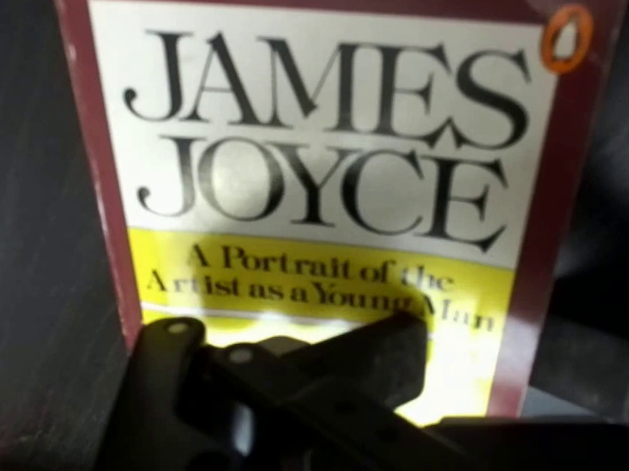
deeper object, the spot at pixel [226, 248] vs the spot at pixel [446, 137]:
the spot at pixel [226, 248]
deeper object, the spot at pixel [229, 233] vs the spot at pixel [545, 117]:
the spot at pixel [229, 233]
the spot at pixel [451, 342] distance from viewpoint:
131 millimetres
